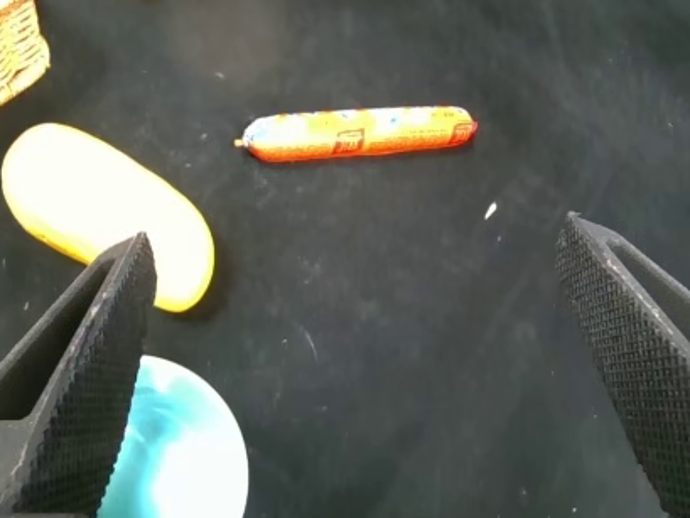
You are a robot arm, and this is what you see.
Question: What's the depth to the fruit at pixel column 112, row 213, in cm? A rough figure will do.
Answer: 25 cm

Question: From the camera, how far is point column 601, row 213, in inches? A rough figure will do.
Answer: 17 in

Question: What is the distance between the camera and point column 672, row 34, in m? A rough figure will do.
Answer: 0.55 m

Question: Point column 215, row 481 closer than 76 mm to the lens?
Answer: no

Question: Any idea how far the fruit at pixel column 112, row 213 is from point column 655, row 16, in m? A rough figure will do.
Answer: 0.56 m

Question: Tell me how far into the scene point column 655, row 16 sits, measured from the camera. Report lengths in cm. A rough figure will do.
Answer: 56 cm

